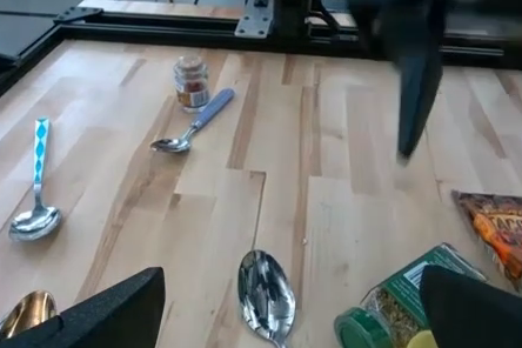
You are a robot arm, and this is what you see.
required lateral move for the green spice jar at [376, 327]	right
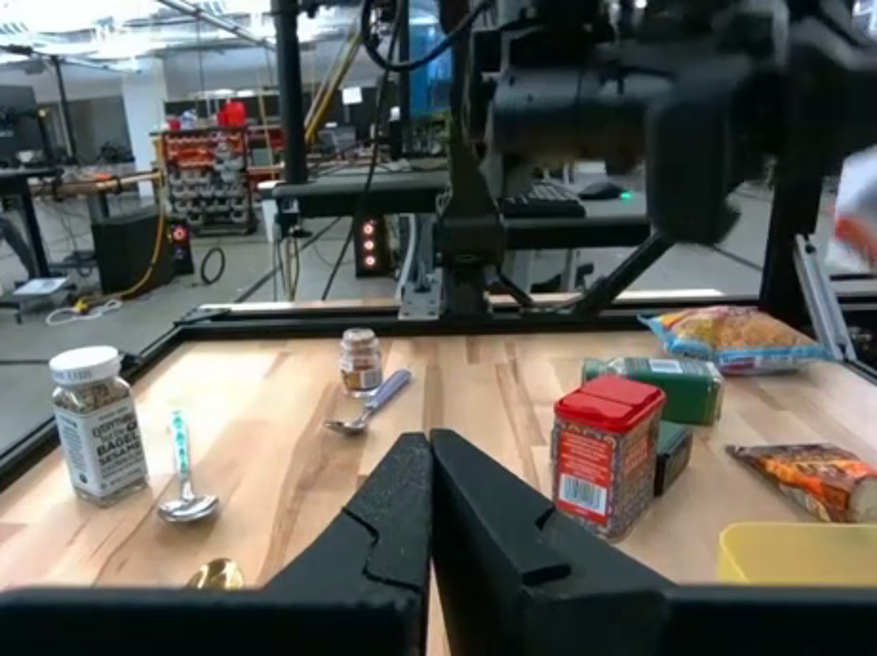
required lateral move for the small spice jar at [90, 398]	left
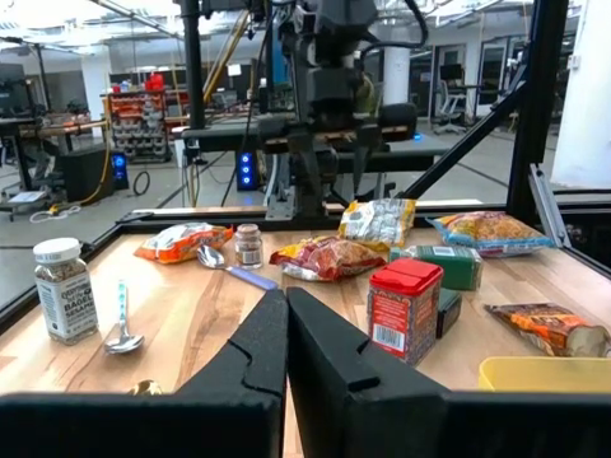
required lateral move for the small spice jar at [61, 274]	left
